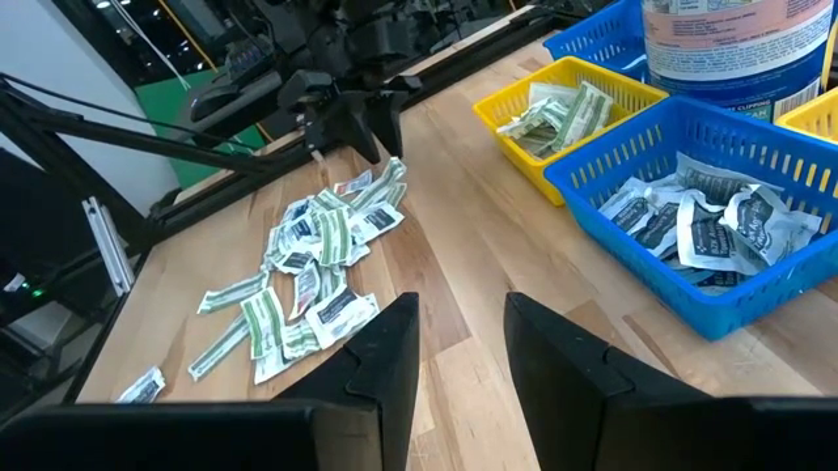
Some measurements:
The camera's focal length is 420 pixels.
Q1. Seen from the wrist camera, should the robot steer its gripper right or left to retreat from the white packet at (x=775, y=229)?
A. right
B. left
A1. B.

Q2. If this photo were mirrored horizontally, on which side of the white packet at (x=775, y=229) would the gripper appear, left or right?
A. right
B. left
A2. A.

